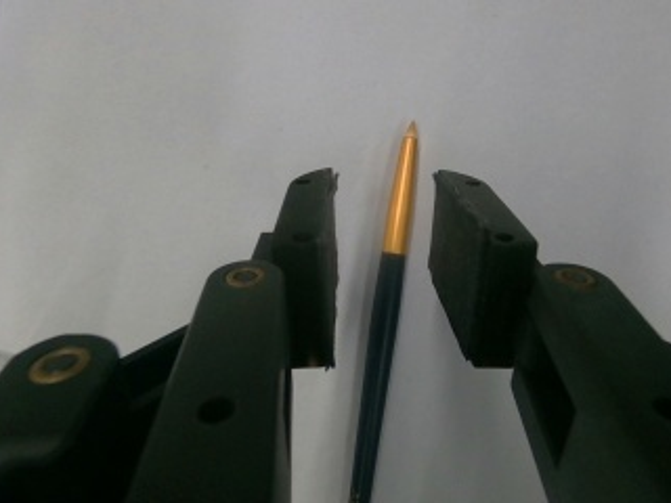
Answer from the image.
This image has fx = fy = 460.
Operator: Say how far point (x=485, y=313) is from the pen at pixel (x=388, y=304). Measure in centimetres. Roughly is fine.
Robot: 5 centimetres.
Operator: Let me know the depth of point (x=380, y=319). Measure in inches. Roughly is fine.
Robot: 5 inches.
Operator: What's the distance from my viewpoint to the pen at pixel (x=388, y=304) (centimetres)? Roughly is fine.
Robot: 14 centimetres.
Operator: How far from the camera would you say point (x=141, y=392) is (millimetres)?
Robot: 69 millimetres.
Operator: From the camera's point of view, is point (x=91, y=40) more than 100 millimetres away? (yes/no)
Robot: Yes.
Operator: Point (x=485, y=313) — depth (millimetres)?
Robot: 85 millimetres.
